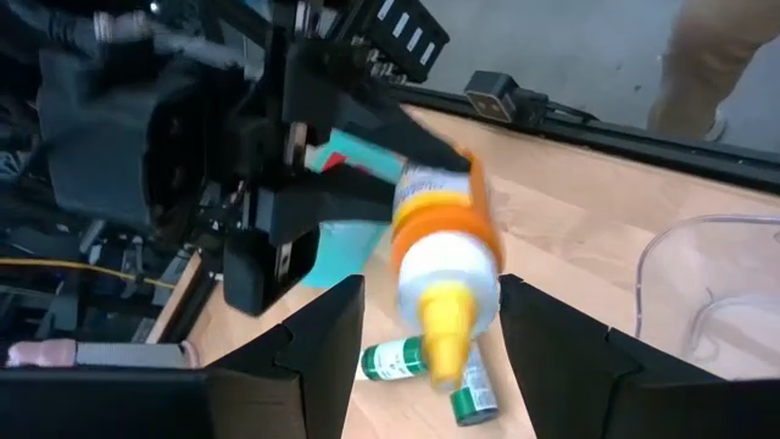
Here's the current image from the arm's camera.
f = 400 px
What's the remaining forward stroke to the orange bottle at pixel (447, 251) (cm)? about 0.8 cm
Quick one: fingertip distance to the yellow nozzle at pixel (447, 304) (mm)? about 7 mm
